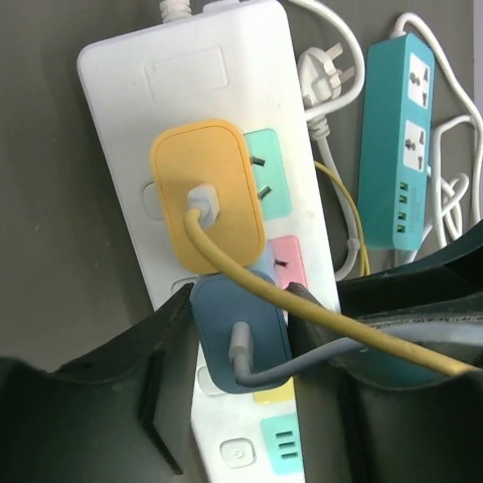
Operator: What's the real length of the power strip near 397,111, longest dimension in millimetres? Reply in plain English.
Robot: It comes to about 151 millimetres.
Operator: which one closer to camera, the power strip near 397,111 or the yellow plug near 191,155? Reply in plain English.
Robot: The yellow plug is closer to the camera.
